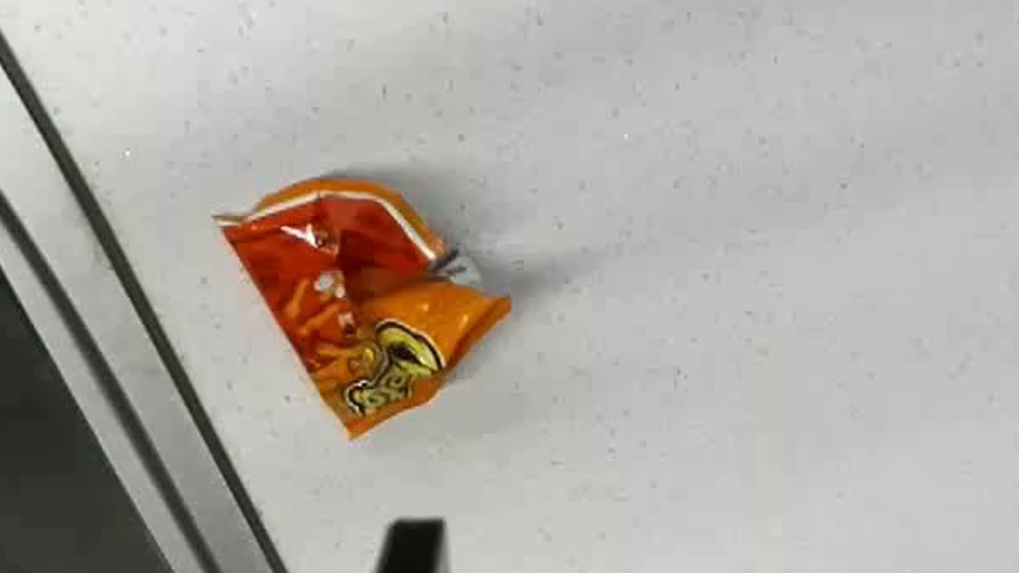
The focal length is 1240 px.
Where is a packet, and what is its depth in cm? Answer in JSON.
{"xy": [354, 306], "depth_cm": 53.0}
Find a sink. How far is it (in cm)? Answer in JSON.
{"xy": [94, 334], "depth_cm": 55.1}
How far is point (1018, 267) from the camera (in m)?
0.645
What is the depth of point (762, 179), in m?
0.590
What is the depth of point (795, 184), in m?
0.596
